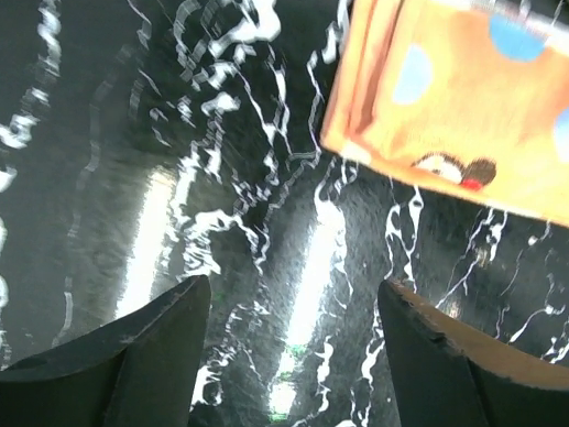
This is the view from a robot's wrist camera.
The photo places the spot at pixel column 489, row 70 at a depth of 29 cm.
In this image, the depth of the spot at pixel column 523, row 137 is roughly 28 cm.
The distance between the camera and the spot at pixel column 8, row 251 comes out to 28 cm.
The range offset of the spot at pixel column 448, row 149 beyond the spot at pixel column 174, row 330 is 16 cm.
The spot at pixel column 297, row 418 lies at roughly 31 cm from the camera.
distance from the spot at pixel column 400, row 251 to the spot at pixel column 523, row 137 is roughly 11 cm
